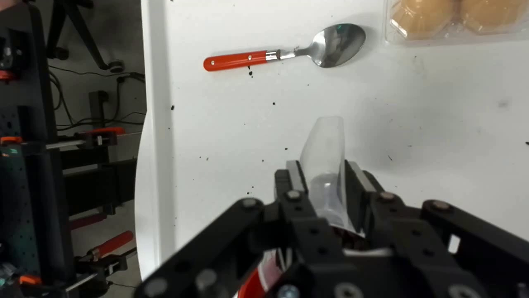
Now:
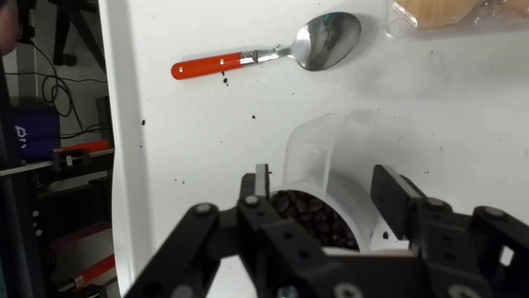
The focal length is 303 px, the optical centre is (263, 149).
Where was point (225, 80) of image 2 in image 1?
[250, 73]
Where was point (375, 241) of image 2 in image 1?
hidden
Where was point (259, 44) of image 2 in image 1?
[281, 45]
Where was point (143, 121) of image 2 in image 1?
[172, 106]
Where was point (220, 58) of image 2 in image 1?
[249, 55]
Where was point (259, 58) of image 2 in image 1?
[281, 56]
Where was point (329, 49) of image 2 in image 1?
[341, 51]
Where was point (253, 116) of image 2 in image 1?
[273, 103]
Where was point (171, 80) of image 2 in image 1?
[202, 71]
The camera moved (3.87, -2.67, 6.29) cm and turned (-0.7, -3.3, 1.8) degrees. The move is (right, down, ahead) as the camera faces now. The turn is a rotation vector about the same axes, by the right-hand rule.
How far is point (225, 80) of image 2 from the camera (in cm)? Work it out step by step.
Same point in image 1: (250, 73)
Lens distortion: small
Corrected for the turn = (250, 73) rotated by (0.7, 3.3, -1.8) degrees = (265, 69)
Disparity in x = 265 - 225 = 40 px
Pixels from centre = 265 - 263 = 2 px
Depth = (focal length * move right - pixels from centre * move ahead) / disparity = (303 * 3.87 - 2 * 6.29) / 40 = (1172.61 - 12.58) / 40 = 1160.03 / 40 = 29.0 cm
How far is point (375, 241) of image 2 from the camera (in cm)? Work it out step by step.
Same point in image 1: hidden, so can't triangulate
Depth by eye: about 24.2 cm
